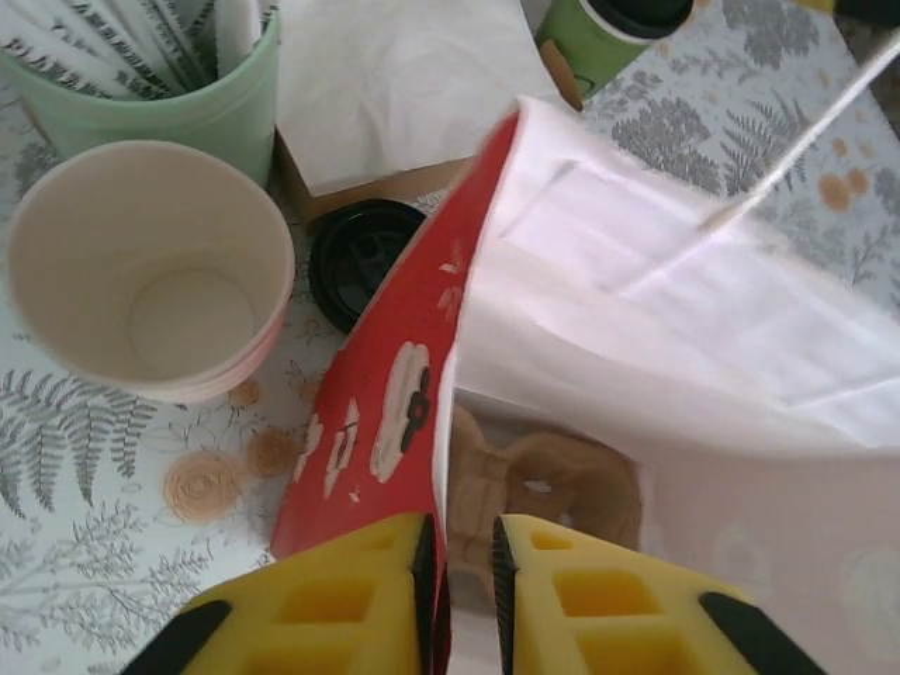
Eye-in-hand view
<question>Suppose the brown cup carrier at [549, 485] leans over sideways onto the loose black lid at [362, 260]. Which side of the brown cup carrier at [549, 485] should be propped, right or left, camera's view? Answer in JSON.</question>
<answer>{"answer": "left"}</answer>
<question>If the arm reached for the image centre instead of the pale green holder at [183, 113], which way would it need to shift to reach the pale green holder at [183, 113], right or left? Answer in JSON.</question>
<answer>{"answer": "left"}</answer>
